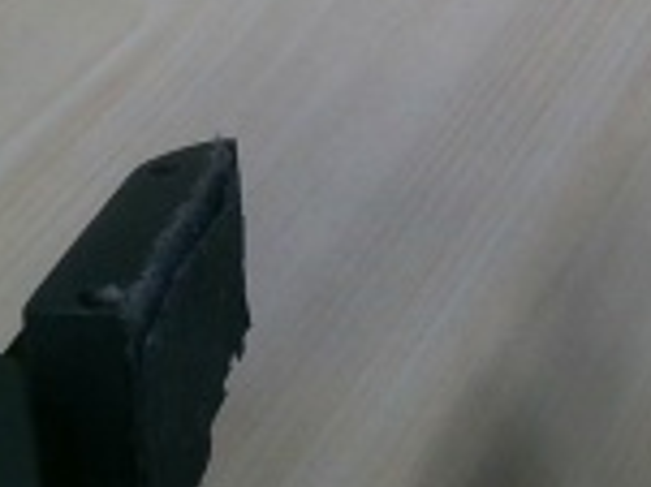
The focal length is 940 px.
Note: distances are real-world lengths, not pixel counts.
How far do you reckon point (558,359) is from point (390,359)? About 2.8 cm.
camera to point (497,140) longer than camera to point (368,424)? Yes.
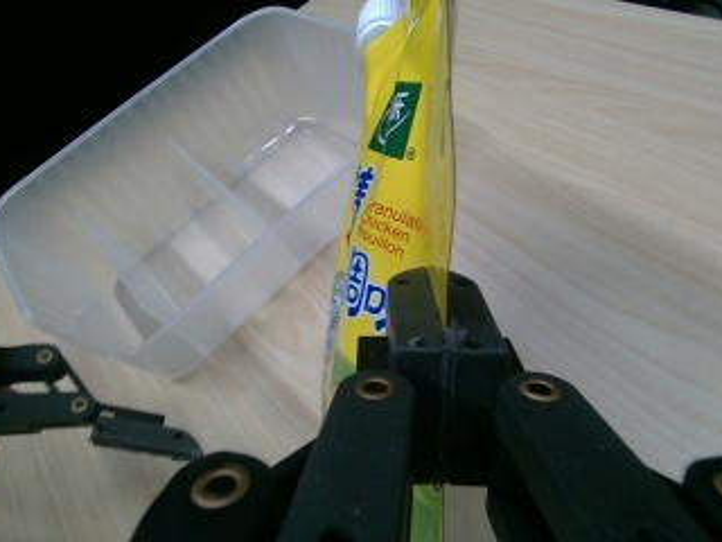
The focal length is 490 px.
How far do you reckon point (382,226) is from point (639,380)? About 17.5 cm.
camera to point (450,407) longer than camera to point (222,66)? No.
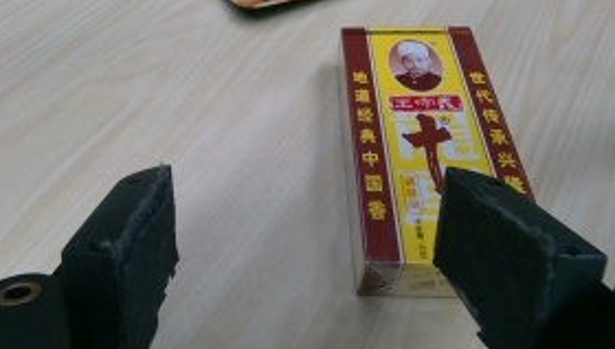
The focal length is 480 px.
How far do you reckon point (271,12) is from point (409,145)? About 13.1 cm.
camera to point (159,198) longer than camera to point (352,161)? No.
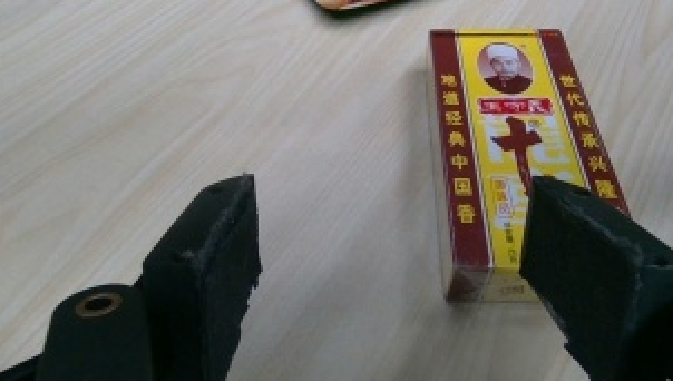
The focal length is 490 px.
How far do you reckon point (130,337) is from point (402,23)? About 23.0 cm.
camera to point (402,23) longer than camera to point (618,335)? Yes.
